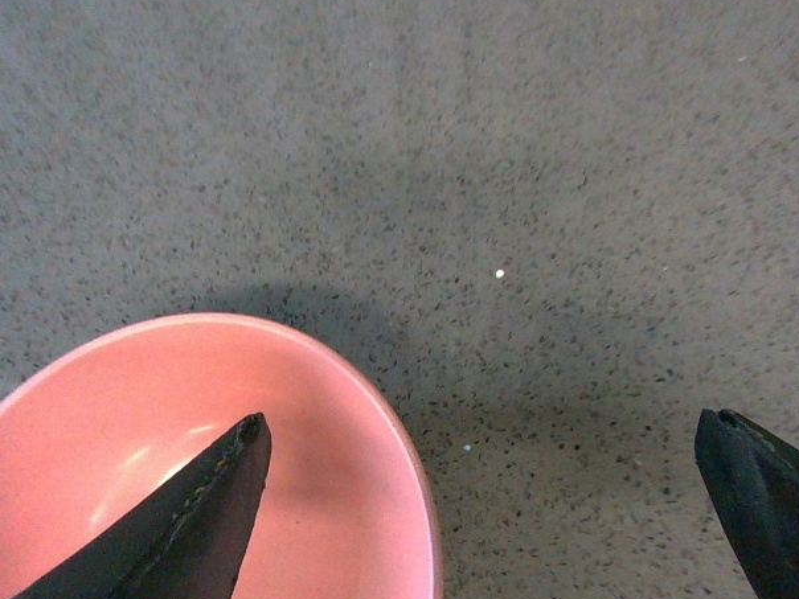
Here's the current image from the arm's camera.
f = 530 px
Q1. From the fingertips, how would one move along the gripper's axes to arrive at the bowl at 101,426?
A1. left: 111 mm, down: 47 mm, forward: 49 mm

